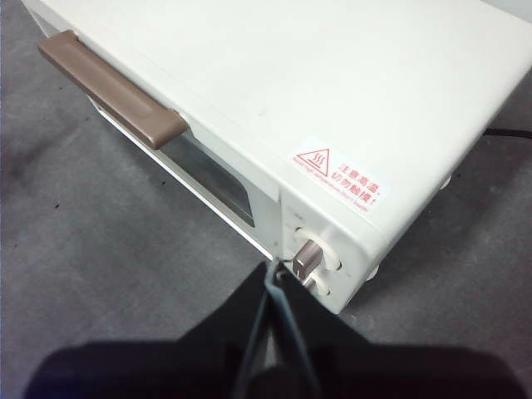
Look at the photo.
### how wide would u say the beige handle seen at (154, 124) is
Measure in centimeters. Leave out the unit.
2.5

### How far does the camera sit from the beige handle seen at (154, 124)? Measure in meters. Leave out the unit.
0.234

